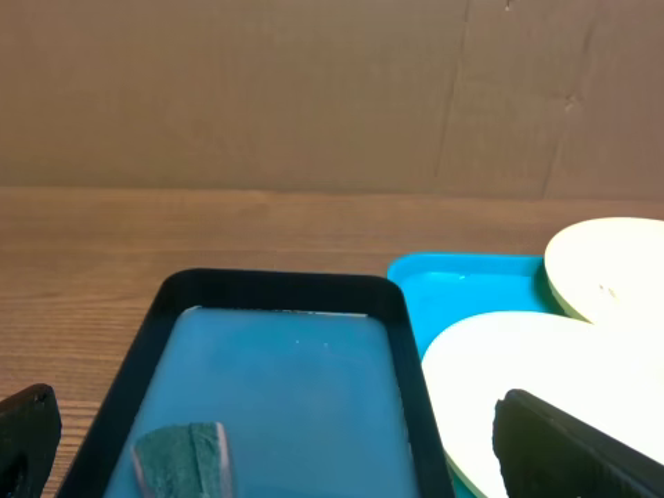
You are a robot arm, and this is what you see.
How far must you still advance to be level with the green sponge (millimetres)?
93 mm
Say whether the arm needs to shift left or right to align with the green sponge.
Left
How much up or down, in tool terms, separates the jaws' aim from the green sponge (millimetres)?
Down: 128 mm
